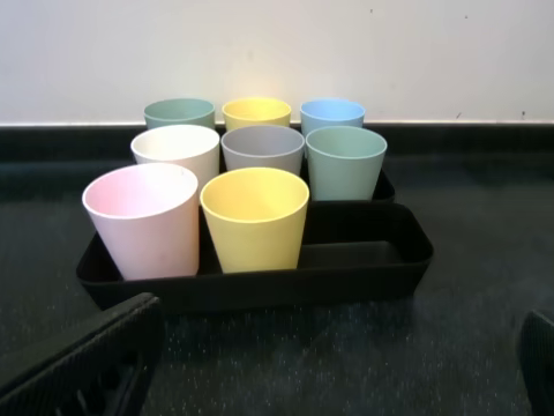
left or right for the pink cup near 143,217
Relative to my fingers, the pink cup near 143,217 is on my left.
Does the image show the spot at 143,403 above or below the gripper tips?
In the image, the spot at 143,403 is below the gripper tips.
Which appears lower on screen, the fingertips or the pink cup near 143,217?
In the camera image, the fingertips appear lower than the pink cup near 143,217.
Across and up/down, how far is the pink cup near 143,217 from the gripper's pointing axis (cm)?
Aligning the claw with the pink cup near 143,217 in the gripper frame takes 12.1 centimeters to the left and 3.5 centimeters down.
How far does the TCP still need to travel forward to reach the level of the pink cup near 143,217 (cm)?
Ignoring sideways offset, the pink cup near 143,217 is ahead of the fingertips along the gripper's pointing direction by 13.0 centimeters.
